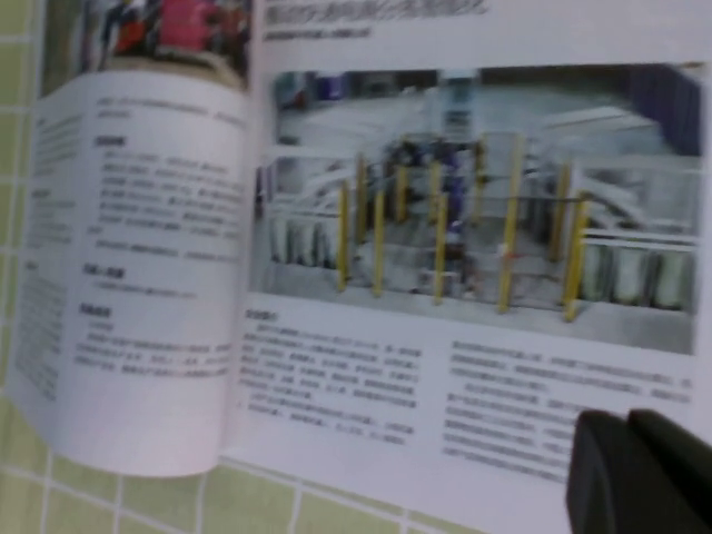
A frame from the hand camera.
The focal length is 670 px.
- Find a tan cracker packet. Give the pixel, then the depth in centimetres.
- This image doesn't seem to have a tan cracker packet in it.
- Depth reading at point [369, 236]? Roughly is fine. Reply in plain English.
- That's 28cm.
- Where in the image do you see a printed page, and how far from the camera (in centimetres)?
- [445, 223], 27cm
